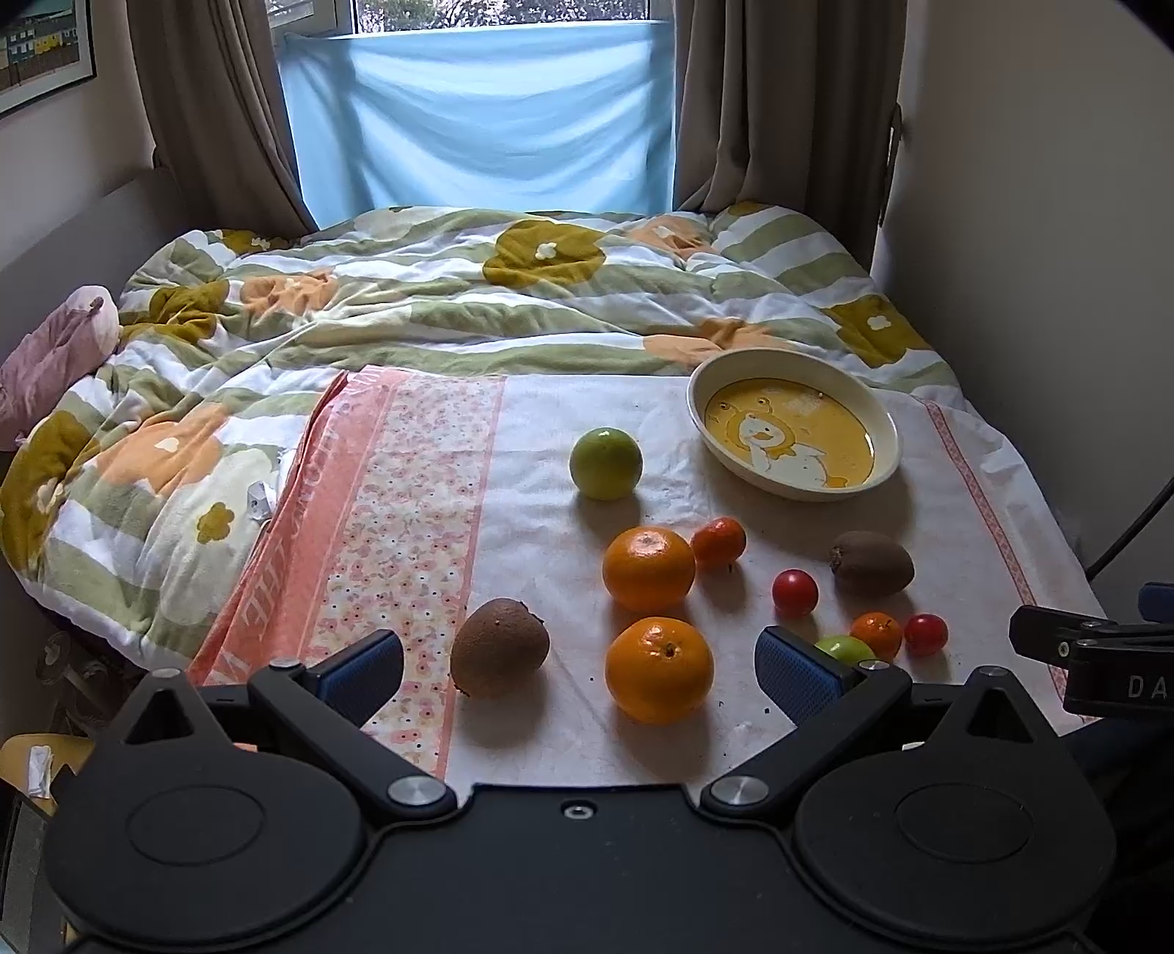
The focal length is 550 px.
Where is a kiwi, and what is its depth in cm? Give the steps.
Location: (503, 643)
Opposite edges: (455, 684), (534, 615)
Apparent size = sqrt((534 - 455)**2 + (684 - 615)**2) = 105 px
True size ~ 6.1 cm
Depth = focal length * true size / apparent size = 550 * 6.1 / 105 = 32.0 cm
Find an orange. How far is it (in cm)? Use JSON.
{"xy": [658, 671], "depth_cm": 28.0}
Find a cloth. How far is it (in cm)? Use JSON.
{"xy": [784, 91], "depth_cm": 96.6}
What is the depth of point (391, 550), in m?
0.390
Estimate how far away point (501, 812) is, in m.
0.060
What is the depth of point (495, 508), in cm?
41.6
